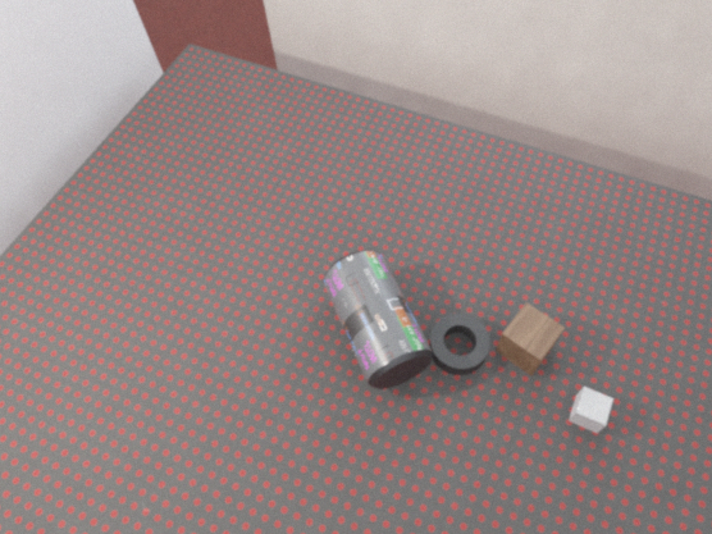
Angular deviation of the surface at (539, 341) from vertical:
90°
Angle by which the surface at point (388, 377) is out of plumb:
1°
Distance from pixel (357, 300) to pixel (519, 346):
155 mm
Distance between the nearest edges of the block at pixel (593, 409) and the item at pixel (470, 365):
91 mm
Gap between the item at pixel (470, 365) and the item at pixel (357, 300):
8 mm
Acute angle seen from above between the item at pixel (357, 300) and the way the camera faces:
18°
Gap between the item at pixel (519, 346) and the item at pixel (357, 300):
67 mm
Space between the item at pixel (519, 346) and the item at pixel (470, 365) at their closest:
8 mm
